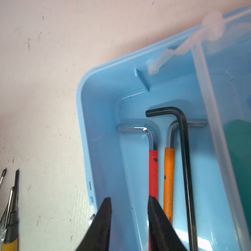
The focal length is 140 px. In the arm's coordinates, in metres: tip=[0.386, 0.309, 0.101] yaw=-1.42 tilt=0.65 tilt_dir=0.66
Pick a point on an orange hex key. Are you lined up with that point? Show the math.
Orange hex key: pixel (169, 174)
Spot straight below the gripper: (149, 175)
Gap right in the picture ≈ 0.024 m
Gap up in the picture ≈ 0.003 m
Picture right, in the arm's axes = (cos(yaw), sin(yaw)) = (cos(-1.42), sin(-1.42)) = (0.150, -0.989)
Picture up, in the arm's axes = (-sin(yaw), cos(yaw)) = (0.989, 0.150)
Move = gap right * picture right + gap up * picture up = 0.024 * (0.150, -0.989) + 0.003 * (0.989, 0.150) = (0.007, -0.023) m
Target = tip + move = (0.386, 0.309) + (0.007, -0.023) = (0.393, 0.286) m
Distance to move = sqrt(0.007^2 + (-0.023)^2) = 0.024 m
Lined up (within 0.02 m)? 0.024 >= 0.02, so no
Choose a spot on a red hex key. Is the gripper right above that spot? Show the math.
Red hex key: pixel (153, 169)
Spot straight below the gripper: (149, 175)
Gap right in the picture ≈ 0.005 m
Gap up in the picture ≈ 0.007 m
Picture right, in the arm's axes = (cos(yaw), sin(yaw)) = (cos(-1.42), sin(-1.42)) = (0.150, -0.989)
Picture up, in the arm's axes = (-sin(yaw), cos(yaw)) = (0.989, 0.150)
Move = gap right * picture right + gap up * picture up = 0.005 * (0.150, -0.989) + 0.007 * (0.989, 0.150) = (0.008, -0.004) m
Target = tip + move = (0.386, 0.309) + (0.008, -0.004) = (0.394, 0.305) m
Distance to move = sqrt(0.008^2 + (-0.004)^2) = 0.009 m
Lined up (within 0.02 m)? 0.009 < 0.02, so yes
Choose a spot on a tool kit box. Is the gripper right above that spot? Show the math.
Tool kit box: pixel (86, 130)
Spot straight below the gripper: (149, 175)
Gap right in the picture ≈ -0.043 m
Gap up in the picture ≈ 0.048 m
Picture right, in the arm's axes = (cos(yaw), sin(yaw)) = (cos(-1.42), sin(-1.42)) = (0.150, -0.989)
Picture up, in the arm's axes = (-sin(yaw), cos(yaw)) = (0.989, 0.150)
Move = gap right * picture right + gap up * picture up = -0.043 * (0.150, -0.989) + 0.048 * (0.989, 0.150) = (0.041, 0.050) m
Target = tip + move = (0.386, 0.309) + (0.041, 0.050) = (0.427, 0.359) m
Distance to move = sqrt(0.041^2 + 0.050^2) = 0.065 m
Lined up (within 0.02 m)? 0.065 >= 0.02, so no
